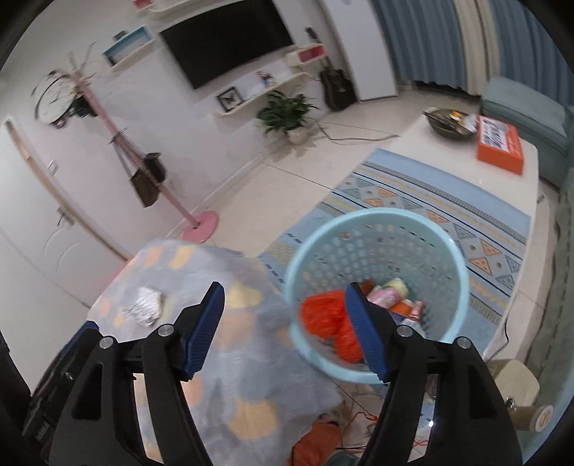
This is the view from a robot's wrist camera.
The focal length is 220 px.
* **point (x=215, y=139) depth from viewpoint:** 1.648m.
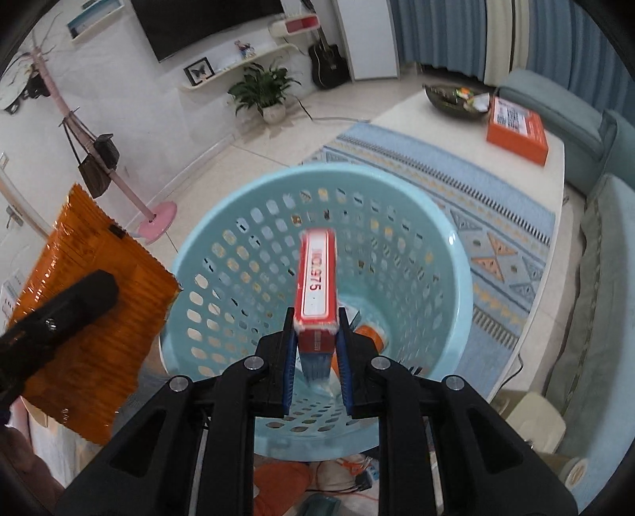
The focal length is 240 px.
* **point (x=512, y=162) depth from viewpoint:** 0.514m.
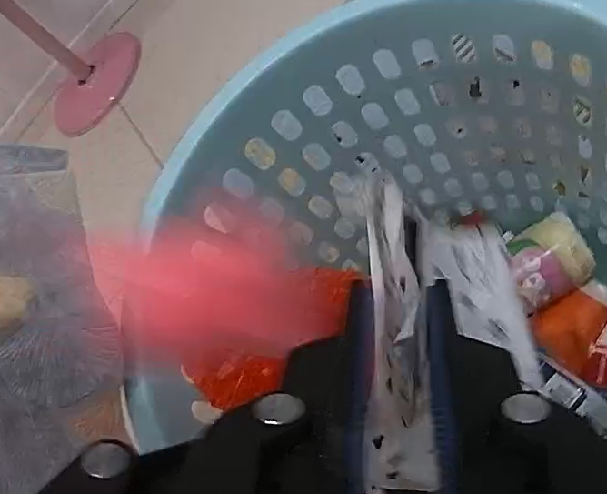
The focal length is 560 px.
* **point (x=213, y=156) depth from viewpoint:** 0.278m.
